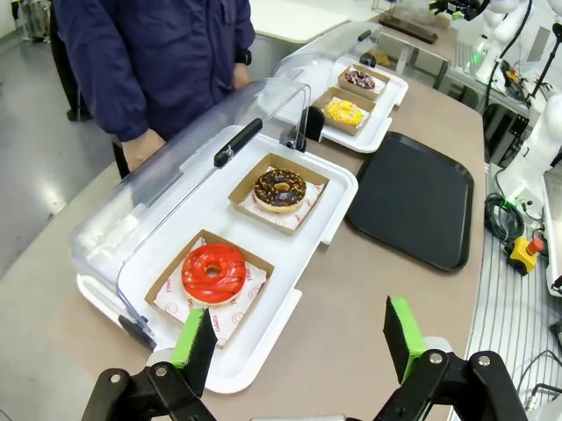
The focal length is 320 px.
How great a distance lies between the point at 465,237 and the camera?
0.59m

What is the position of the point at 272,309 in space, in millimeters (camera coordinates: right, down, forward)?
(-21, 119, 447)

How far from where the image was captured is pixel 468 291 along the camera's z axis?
20.15 inches

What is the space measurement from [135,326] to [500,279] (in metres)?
0.81

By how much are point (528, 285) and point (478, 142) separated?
45.1cm

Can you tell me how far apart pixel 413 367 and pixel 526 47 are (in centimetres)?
201.4

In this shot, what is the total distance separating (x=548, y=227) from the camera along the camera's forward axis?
732 millimetres

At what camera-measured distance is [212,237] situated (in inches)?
18.95

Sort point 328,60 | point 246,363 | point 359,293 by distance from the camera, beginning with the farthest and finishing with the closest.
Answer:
point 328,60
point 359,293
point 246,363

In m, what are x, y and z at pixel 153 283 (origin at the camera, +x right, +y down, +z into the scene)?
(-0.193, 0.082, 0.424)

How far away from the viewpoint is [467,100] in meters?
1.72

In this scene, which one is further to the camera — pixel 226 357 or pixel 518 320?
pixel 518 320

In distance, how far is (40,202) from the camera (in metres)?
1.48

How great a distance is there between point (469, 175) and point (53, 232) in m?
1.08

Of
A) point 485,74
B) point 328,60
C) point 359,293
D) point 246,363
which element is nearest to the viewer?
point 246,363

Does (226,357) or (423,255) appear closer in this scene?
(226,357)

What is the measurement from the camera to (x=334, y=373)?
1.334ft

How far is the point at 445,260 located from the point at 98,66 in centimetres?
70.8

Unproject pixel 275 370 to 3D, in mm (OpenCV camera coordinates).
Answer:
(-16, 195, 401)

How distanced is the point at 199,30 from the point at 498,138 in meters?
1.82

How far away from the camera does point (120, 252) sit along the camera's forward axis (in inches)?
13.60

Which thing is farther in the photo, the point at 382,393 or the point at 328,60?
the point at 328,60

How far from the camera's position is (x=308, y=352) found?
16.60 inches
